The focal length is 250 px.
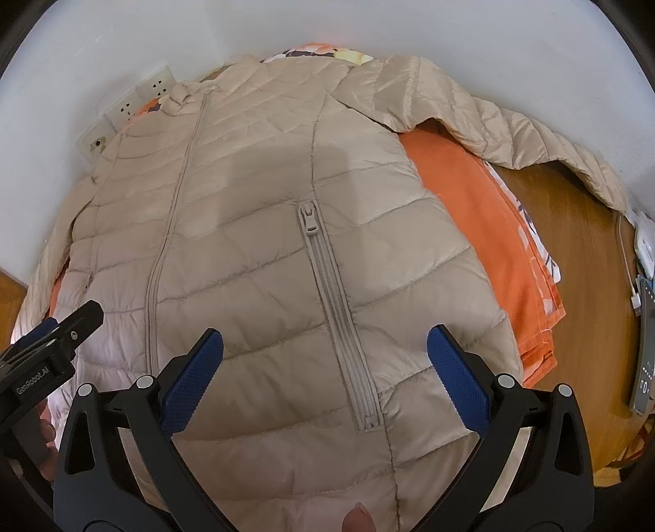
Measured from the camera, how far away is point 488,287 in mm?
127

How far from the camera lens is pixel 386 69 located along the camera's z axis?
220 mm

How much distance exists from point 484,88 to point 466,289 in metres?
0.36

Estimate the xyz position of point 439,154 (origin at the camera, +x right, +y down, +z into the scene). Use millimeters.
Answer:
(117, -111, 213)

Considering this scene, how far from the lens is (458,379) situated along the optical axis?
3.07 inches

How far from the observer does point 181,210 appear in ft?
0.60

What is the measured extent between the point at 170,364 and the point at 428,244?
147 mm

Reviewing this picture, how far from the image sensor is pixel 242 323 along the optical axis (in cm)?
13.1

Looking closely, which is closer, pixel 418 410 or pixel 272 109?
pixel 418 410

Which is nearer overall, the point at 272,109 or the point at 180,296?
the point at 180,296

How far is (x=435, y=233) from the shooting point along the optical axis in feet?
0.48

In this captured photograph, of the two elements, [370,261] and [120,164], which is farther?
[120,164]

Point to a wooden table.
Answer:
(586,262)

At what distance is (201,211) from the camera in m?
0.17

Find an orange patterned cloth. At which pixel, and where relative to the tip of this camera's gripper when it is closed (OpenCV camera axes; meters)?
(483, 229), offset (0.135, -0.067, 0.049)

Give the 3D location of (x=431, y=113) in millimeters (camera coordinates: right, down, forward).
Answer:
(102, -142, 185)

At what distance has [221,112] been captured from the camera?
24.6 centimetres

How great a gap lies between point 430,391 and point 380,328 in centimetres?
4.4

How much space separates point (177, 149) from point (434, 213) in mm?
273
